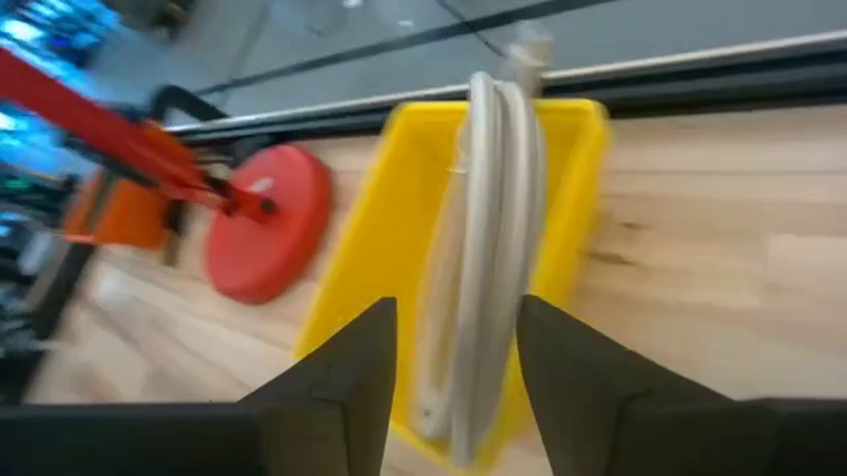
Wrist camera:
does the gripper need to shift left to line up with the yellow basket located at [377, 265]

yes

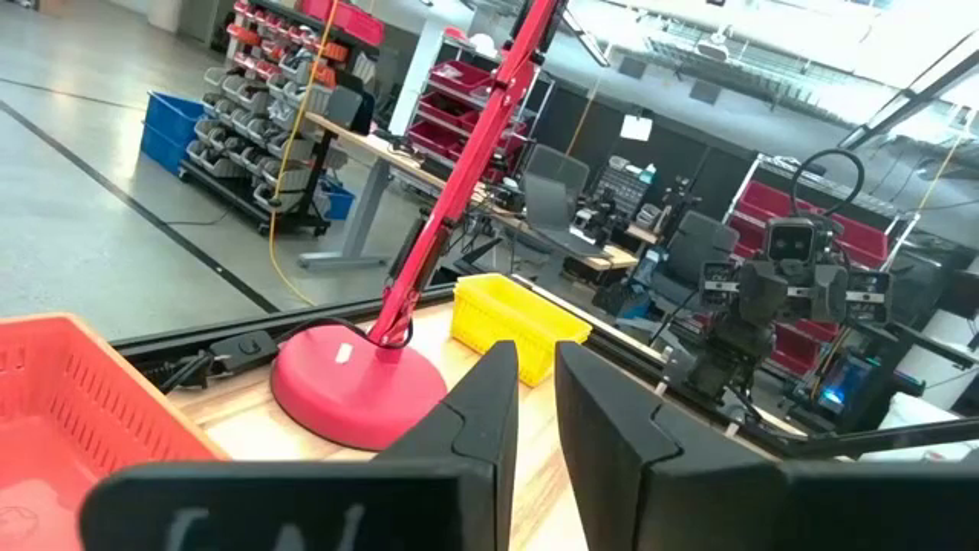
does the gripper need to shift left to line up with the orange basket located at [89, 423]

yes

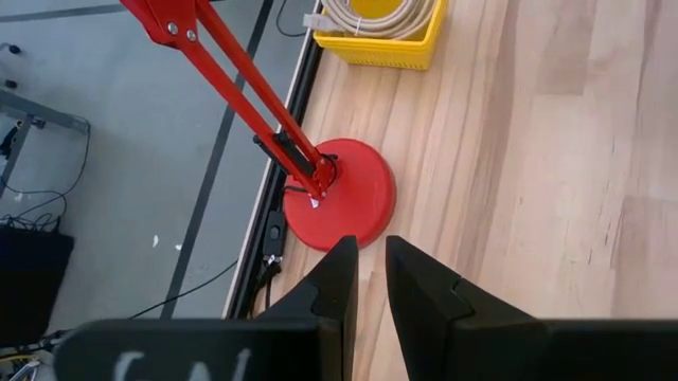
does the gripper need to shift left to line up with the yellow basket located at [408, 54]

no

